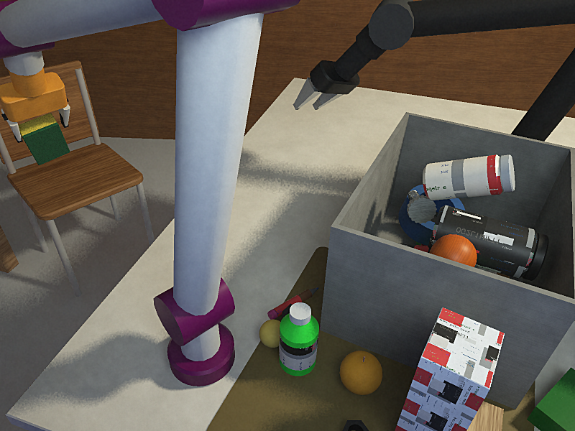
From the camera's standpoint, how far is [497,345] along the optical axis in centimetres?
47.5

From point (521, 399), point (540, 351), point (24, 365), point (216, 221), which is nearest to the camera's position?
point (216, 221)

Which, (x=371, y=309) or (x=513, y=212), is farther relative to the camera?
(x=513, y=212)

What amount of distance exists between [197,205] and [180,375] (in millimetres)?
336

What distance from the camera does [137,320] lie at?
0.737 metres

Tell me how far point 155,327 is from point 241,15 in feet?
1.893

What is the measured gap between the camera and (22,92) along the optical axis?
2.484ft

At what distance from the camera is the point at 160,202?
2523mm

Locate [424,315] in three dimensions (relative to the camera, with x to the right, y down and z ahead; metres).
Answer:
(0.186, 0.137, 0.606)

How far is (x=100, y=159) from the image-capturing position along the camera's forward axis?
2007 millimetres

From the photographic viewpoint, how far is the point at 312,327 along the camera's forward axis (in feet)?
2.028

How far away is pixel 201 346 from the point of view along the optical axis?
0.619 meters

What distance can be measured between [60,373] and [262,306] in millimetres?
321

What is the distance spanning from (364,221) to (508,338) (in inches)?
11.41

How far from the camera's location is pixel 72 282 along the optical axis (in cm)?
191.2

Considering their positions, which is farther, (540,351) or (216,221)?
(540,351)

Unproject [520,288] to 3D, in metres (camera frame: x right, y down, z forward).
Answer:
(0.269, 0.084, 0.515)

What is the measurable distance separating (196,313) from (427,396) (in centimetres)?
29.0

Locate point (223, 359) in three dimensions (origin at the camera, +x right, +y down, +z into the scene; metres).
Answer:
(-0.093, 0.208, 0.642)

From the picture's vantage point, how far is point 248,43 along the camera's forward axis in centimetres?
29.8

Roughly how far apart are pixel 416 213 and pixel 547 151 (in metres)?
0.268

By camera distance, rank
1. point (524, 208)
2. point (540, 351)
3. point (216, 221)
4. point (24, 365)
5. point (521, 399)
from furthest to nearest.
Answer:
point (24, 365) → point (524, 208) → point (521, 399) → point (540, 351) → point (216, 221)

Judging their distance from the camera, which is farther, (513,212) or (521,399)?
(513,212)
